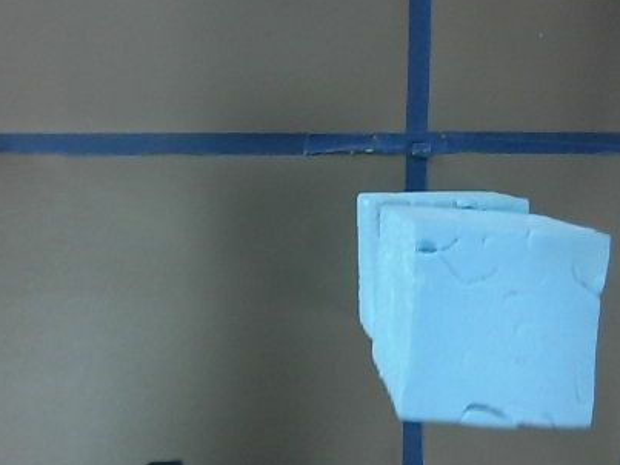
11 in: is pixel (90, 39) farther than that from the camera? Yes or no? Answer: Yes
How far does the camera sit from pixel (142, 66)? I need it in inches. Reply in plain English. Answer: The distance between the lens and pixel (142, 66) is 14.2 in.
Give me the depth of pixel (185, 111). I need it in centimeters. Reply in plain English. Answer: The estimated depth of pixel (185, 111) from the camera is 36.3 cm.
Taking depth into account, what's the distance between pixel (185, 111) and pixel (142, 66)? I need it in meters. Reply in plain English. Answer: The direct distance between pixel (185, 111) and pixel (142, 66) works out to 0.030 m.
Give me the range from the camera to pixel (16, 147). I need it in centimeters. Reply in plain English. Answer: Pixel (16, 147) lies at roughly 36.9 cm from the camera.
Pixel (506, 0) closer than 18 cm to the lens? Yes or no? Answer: No
